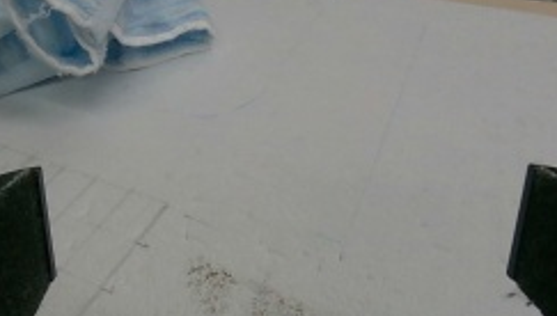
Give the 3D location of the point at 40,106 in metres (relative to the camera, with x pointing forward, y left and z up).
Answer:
(0.267, 0.134, 0.029)

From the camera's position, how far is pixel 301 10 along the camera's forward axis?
0.363 metres

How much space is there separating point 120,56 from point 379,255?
0.207m

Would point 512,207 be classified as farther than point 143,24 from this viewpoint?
No

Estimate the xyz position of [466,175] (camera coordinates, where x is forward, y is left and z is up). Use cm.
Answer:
(23.3, -8.3, -0.8)

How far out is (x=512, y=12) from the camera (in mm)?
362

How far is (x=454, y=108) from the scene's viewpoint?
27.4 cm

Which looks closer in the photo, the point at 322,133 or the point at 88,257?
the point at 88,257

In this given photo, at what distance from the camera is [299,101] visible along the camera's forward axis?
275 mm

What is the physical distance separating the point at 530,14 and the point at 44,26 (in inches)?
12.38

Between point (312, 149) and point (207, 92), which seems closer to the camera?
point (312, 149)

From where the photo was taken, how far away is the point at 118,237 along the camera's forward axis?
19.8 cm

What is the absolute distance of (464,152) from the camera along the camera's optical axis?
24.6cm

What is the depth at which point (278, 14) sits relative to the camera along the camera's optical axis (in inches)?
14.13

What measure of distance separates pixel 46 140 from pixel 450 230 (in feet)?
0.636

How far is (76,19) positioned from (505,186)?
213mm

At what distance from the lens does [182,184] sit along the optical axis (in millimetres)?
223

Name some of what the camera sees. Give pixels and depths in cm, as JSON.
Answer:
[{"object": "small dark stain", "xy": [253, 298], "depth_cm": 17.9}, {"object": "towel", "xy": [56, 1], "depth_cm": 22.9}]
